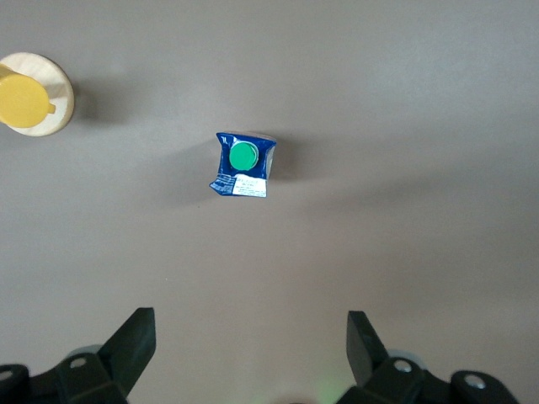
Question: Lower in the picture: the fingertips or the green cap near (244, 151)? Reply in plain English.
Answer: In the picture, the fingertips appear lower than the green cap near (244, 151).

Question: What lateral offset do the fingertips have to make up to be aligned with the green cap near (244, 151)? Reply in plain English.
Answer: I need to move sideways to line up with the green cap near (244, 151), and the move is 2.1 cm left.

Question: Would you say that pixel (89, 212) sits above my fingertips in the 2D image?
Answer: Yes.

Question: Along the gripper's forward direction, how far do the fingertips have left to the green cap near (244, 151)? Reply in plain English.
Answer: Looking down the gripper's axis, the fingertips are behind the green cap near (244, 151) by 21.5 cm.

